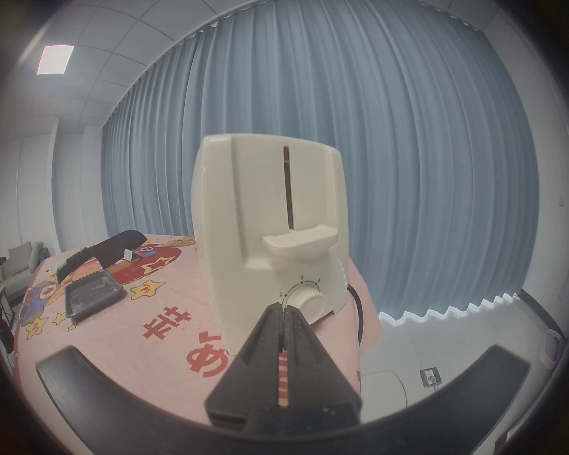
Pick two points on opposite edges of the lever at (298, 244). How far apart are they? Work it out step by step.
Actual size: about 4.4 cm
Edges: (268, 251), (338, 237)
Apparent size = sqrt((338 - 268)^2 + (251 - 237)^2) = 71 px
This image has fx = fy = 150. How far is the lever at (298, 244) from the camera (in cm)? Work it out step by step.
Distance from the camera = focal length * actual size / apparent size = 150 * 4.4 / 71 = 9.3 cm
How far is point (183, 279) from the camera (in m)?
0.219
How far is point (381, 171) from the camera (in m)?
0.732
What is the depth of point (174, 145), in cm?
100.5
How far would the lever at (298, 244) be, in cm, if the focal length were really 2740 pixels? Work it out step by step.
Distance from the camera = focal length * actual size / apparent size = 2740 * 4.4 / 71 = 169.8 cm
